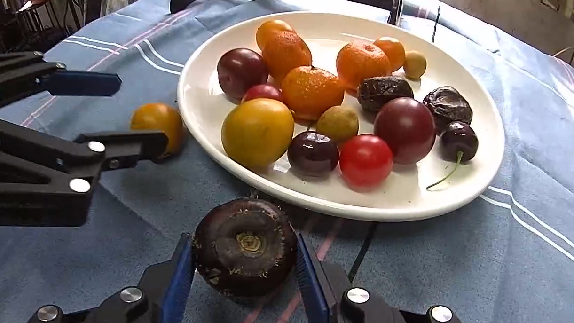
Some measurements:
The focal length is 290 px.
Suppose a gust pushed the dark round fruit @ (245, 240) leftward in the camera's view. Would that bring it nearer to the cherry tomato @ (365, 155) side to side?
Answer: no
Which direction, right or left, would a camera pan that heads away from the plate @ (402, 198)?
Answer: left
